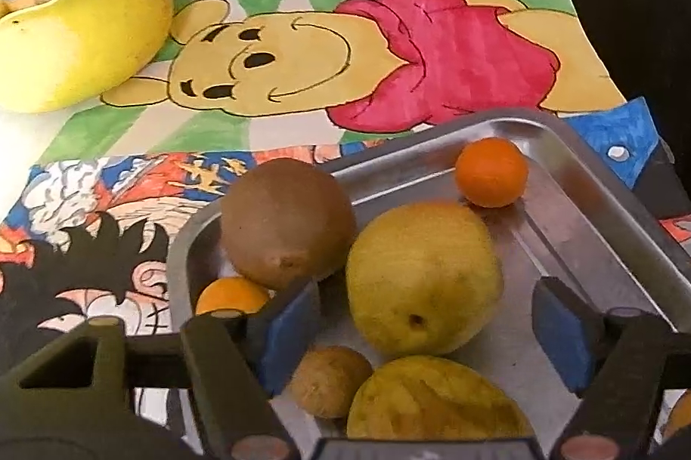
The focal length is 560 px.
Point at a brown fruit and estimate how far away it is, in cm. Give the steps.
Pixel: (288, 215)
Edges: (222, 237), (351, 204)
Apparent size = sqrt((351 - 222)^2 + (237 - 204)^2) = 133 px
Actual size ≈ 5.3 cm
Depth = focal length * actual size / apparent size = 560 * 5.3 / 133 = 22.3 cm
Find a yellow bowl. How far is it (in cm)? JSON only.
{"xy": [52, 55], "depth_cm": 29.0}
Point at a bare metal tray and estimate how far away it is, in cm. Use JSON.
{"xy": [577, 226], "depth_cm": 24.5}
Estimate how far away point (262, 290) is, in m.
0.204
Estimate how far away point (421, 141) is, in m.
0.280
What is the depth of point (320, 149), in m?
0.299
